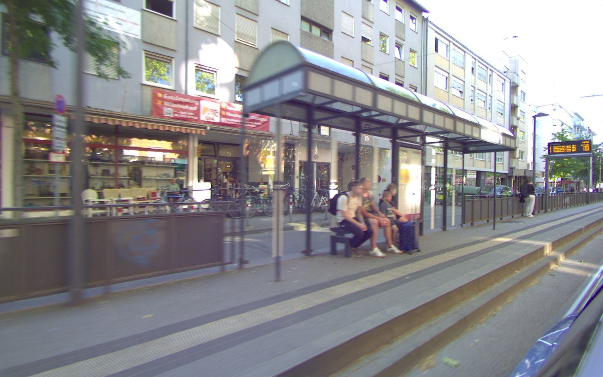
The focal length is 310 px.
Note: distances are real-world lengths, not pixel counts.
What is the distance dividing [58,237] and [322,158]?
15783mm

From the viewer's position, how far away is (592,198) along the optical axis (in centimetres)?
2551

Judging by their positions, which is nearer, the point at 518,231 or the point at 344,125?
the point at 344,125

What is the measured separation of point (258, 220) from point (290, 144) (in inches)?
306

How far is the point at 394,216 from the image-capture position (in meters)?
5.97

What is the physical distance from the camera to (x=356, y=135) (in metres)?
6.16

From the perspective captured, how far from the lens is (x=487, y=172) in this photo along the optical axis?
3524cm

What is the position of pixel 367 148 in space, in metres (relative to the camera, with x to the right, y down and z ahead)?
(5.43, -2.71, 24.04)

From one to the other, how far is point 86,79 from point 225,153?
16.6 metres

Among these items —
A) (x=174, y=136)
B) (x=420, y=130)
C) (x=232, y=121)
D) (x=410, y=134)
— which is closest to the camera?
(x=410, y=134)

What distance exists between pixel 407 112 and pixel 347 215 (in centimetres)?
185

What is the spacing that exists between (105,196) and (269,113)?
925cm

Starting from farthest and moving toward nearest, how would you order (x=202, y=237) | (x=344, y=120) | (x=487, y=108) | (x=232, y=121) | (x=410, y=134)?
(x=487, y=108) > (x=232, y=121) > (x=202, y=237) > (x=410, y=134) > (x=344, y=120)

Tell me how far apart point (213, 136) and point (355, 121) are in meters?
10.1

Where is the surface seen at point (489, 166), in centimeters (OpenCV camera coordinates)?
(2166, -205, 3511)

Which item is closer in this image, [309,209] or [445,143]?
[309,209]

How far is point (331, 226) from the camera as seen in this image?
5.47 m

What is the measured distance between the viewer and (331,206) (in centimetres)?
556

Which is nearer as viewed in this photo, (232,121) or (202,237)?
(202,237)

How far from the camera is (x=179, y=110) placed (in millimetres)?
11634

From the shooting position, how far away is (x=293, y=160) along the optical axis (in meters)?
17.0

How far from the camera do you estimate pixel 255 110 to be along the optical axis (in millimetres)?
4633

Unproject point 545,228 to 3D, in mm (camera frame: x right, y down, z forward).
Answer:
(6882, 1156, 8632)
